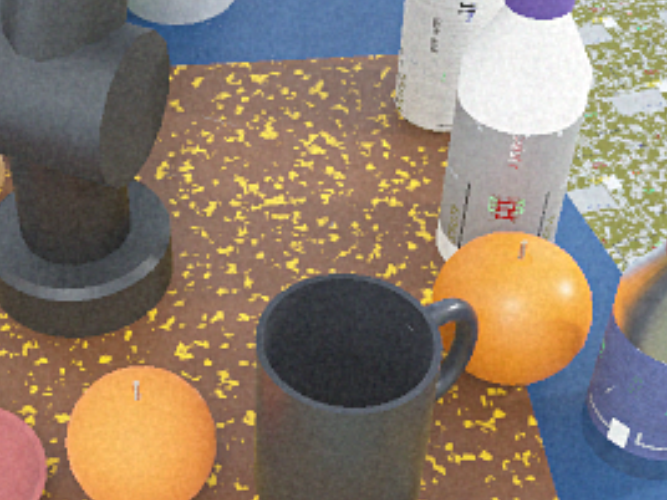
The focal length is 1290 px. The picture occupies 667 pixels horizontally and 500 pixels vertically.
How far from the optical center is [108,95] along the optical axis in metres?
0.533

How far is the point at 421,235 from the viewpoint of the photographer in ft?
2.273

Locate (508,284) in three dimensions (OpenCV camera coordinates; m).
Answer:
(0.075, 0.015, 0.584)

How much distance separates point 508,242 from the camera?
0.601 meters

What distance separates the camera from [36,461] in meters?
0.558

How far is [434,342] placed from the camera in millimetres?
519

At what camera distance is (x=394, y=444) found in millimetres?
514

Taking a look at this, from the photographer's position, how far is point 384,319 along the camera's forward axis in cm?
55.2

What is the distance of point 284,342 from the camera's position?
0.553 meters

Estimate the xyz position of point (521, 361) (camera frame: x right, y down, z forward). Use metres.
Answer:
(0.080, 0.049, 0.588)

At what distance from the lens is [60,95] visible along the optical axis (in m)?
0.536
